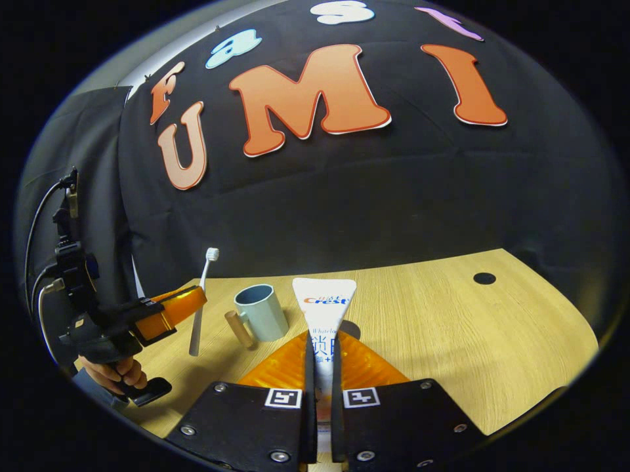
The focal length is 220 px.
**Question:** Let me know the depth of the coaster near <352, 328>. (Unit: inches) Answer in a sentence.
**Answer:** Along the camera's viewing axis, the coaster near <352, 328> is 12.0 in out.

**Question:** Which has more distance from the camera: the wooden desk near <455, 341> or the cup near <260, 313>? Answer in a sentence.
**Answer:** Of the pair the cup near <260, 313> and the wooden desk near <455, 341>, the one farther out is the cup.

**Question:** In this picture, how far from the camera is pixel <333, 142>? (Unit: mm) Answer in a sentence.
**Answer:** From where the picture was taken, pixel <333, 142> is about 416 mm away.

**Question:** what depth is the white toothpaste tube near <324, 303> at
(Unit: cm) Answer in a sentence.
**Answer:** The distance between the lens and the white toothpaste tube near <324, 303> is 15.3 cm.

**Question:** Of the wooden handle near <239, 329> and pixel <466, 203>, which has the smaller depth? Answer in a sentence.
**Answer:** The wooden handle near <239, 329> and pixel <466, 203> differ in depth, and the closer of them is the wooden handle near <239, 329>.

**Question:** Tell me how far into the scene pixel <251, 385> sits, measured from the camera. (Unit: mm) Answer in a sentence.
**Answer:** Along the camera's viewing axis, pixel <251, 385> is 64 mm out.

